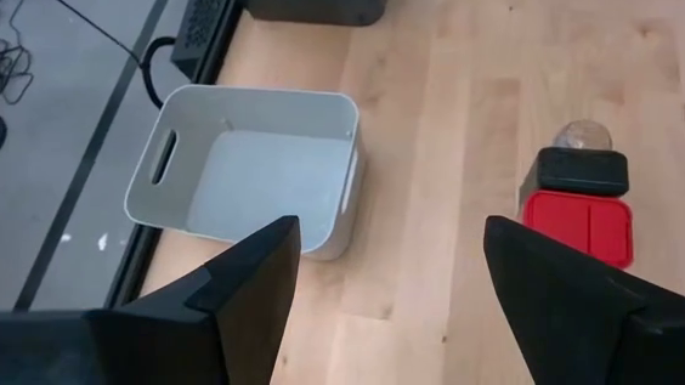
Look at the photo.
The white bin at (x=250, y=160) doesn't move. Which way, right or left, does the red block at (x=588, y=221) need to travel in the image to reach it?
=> Left.
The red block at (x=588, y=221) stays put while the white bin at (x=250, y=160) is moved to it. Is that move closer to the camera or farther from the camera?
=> Closer.
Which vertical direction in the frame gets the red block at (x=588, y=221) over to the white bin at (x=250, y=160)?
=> Up.
